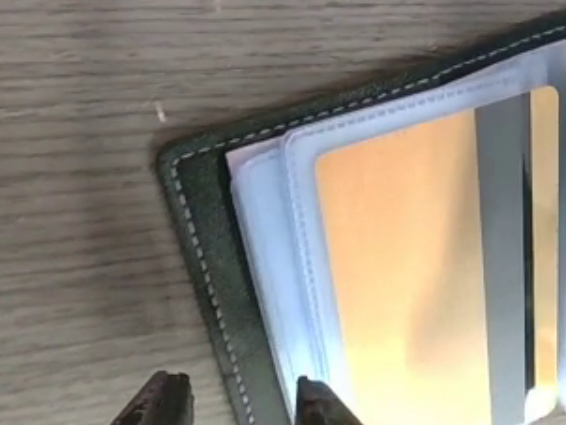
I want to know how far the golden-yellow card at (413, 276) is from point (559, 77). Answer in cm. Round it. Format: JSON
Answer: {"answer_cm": 5}
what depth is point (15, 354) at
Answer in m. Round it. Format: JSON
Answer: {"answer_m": 0.14}
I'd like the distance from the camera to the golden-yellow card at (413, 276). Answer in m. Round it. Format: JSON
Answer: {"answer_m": 0.16}
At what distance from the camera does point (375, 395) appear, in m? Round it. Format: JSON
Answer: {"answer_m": 0.17}
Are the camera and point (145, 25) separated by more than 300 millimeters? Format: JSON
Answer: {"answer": false}
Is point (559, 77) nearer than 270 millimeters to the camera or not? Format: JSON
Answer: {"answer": true}
